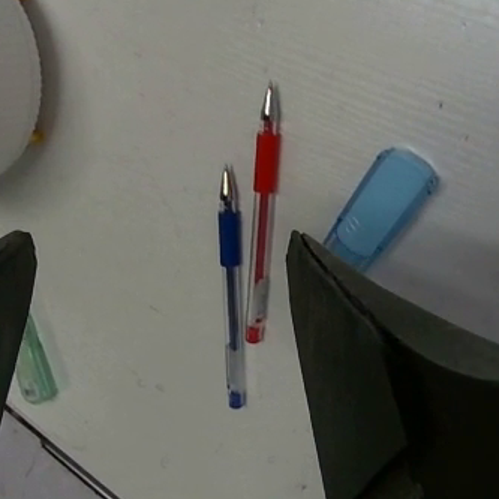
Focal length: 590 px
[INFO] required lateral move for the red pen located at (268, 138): Right.
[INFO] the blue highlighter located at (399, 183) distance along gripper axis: 8 cm.
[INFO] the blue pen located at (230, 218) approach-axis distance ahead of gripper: 10 cm.
